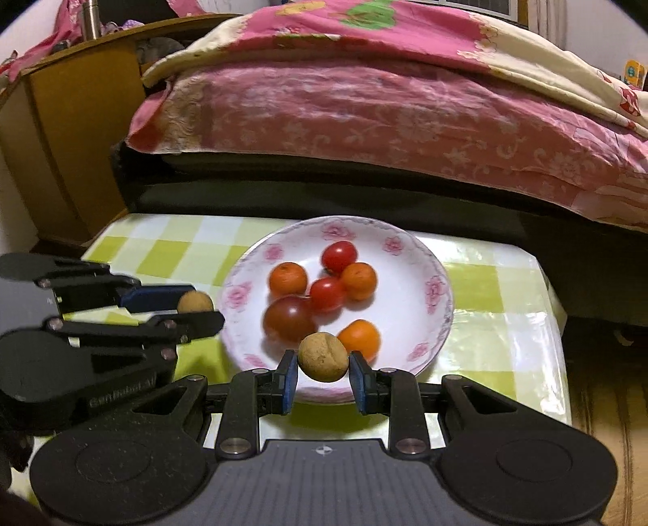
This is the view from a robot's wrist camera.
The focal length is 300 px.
Tell me the distance from the viewpoint to the surface at (182, 469). [inches] Answer in JSON. -> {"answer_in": 1.7}
Which one is more distant from the lens: the surface at (317, 80) or the surface at (563, 395)? Answer in JSON. -> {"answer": "surface at (317, 80)"}
So how far away from us is the surface at (548, 197) in this picture in inches? Answer in JSON. -> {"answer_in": 9.4}
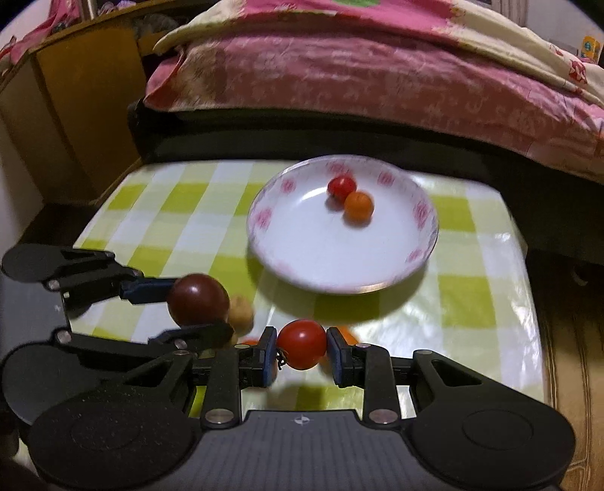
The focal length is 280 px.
Tell me the distance from the viewpoint to the surface at (242, 95). [inches] Answer in JSON. -> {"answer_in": 12.4}
Which one is more distant from the lens: the surface at (512, 175) or the surface at (225, 367)? Answer in JSON. -> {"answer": "surface at (512, 175)"}
So how far away from us is the surface at (314, 400) in this picture in inches? Answer in JSON. -> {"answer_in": 7.6}
